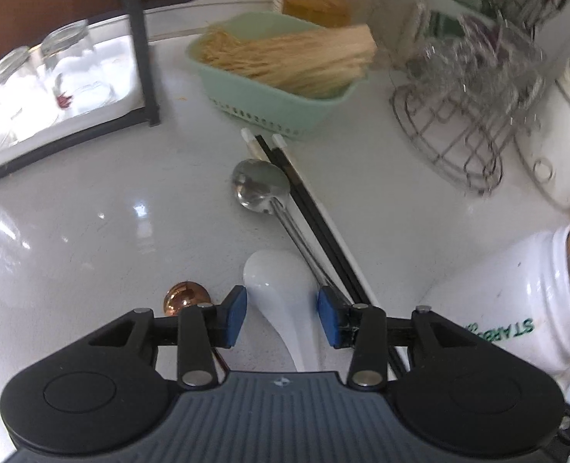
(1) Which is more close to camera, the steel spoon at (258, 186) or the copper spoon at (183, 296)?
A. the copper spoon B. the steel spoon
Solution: A
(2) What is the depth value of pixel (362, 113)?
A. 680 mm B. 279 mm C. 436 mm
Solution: B
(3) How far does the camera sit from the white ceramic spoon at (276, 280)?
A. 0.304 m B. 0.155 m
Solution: B
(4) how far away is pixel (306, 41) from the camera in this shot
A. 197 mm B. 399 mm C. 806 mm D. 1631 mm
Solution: A
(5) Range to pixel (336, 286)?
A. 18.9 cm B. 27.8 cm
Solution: A
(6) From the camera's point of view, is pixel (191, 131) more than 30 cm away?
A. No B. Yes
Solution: A
